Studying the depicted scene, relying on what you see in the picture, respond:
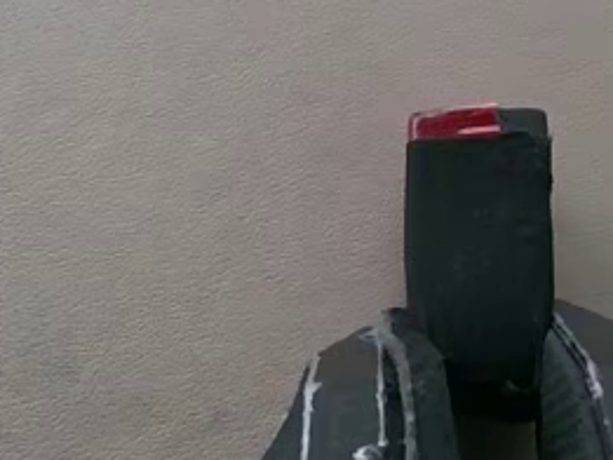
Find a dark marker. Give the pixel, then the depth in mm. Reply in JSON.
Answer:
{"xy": [477, 233], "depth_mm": 93}

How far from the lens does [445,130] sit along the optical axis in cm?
9.8

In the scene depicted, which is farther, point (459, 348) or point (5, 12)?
point (5, 12)

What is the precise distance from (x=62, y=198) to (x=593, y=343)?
0.068 meters

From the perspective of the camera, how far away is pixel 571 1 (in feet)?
0.418

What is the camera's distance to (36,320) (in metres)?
0.111

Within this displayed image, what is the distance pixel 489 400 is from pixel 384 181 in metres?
0.037

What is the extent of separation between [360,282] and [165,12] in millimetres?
47

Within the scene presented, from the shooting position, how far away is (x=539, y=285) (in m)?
0.091

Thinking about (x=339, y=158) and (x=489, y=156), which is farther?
(x=339, y=158)

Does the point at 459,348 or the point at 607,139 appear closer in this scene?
the point at 459,348

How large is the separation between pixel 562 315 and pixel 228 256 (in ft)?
0.138

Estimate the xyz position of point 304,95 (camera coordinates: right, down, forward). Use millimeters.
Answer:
(0, -18, 123)

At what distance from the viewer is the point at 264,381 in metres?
0.108

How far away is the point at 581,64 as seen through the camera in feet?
0.404

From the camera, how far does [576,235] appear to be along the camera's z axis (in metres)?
0.113

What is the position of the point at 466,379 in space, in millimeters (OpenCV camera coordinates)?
(16, 15, 89)

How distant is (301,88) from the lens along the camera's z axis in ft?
0.405
